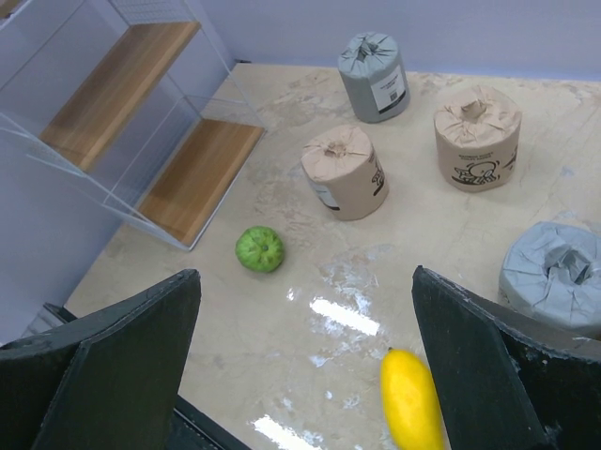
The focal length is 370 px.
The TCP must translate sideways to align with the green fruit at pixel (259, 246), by 7 centimetres left.
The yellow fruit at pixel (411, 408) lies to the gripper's right.
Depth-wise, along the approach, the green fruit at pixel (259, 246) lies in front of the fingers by 26 centimetres.
